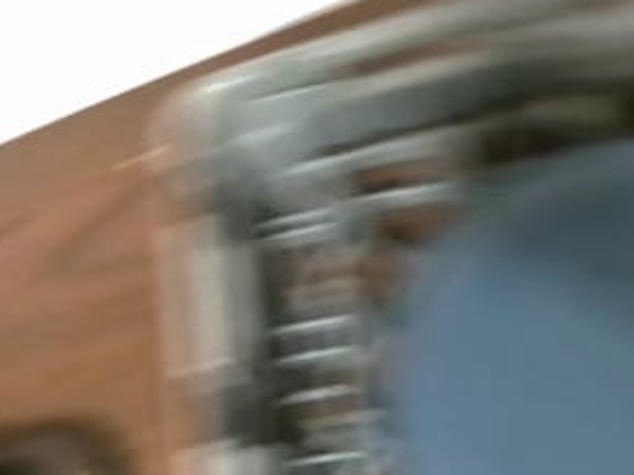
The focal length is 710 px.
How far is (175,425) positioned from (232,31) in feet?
0.762

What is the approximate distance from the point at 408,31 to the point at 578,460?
178 millimetres

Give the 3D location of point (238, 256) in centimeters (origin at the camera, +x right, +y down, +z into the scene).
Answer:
(-3.7, 0.9, 33.0)

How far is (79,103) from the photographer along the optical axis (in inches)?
18.17

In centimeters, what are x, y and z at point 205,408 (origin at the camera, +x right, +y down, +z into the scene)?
(-4.3, 6.6, 26.7)

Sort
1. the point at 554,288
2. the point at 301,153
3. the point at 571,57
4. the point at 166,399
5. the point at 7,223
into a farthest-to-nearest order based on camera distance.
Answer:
the point at 7,223 → the point at 166,399 → the point at 301,153 → the point at 571,57 → the point at 554,288

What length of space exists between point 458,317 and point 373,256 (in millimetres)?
105

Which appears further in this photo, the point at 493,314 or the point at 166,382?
the point at 166,382

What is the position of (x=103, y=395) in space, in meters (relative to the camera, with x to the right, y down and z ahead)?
(-0.123, 0.091, 0.396)

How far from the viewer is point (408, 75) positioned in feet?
1.000

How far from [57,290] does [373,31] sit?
253mm

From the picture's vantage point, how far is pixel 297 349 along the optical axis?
355 mm

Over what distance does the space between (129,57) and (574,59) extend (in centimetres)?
25.2

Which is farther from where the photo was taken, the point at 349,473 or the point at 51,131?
the point at 51,131

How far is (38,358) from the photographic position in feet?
1.371

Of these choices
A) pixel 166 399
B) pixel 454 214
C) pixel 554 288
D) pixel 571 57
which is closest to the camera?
pixel 554 288

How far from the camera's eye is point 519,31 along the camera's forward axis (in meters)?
0.301

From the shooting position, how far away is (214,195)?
0.315m

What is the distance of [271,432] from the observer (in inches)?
12.49

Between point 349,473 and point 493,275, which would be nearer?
point 493,275

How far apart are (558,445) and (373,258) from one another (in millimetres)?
148

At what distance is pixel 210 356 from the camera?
0.277 meters

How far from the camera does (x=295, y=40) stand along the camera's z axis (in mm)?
433
